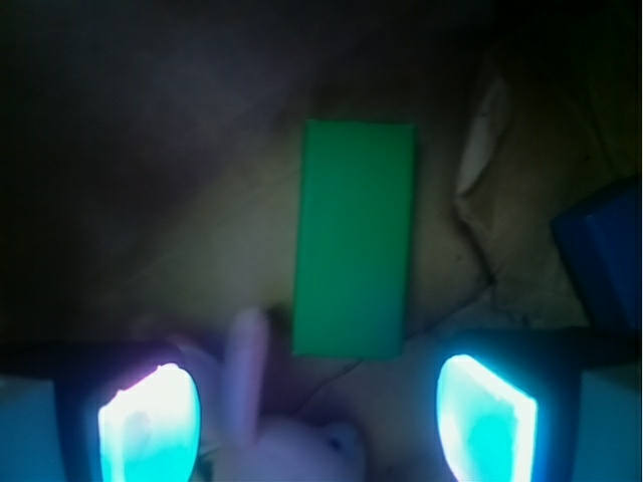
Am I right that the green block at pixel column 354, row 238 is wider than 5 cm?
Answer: no
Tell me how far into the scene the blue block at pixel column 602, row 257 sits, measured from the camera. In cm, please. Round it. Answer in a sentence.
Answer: The z-distance from the camera to the blue block at pixel column 602, row 257 is 7 cm.
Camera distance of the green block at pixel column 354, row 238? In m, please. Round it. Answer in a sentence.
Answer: From the lens, the green block at pixel column 354, row 238 is about 0.08 m away.
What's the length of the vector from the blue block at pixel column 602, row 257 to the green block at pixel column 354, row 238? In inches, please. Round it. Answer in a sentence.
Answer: The distance of the blue block at pixel column 602, row 257 from the green block at pixel column 354, row 238 is about 2 in.
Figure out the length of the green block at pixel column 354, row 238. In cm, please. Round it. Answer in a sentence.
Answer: In real life, the green block at pixel column 354, row 238 is about 6 cm long.
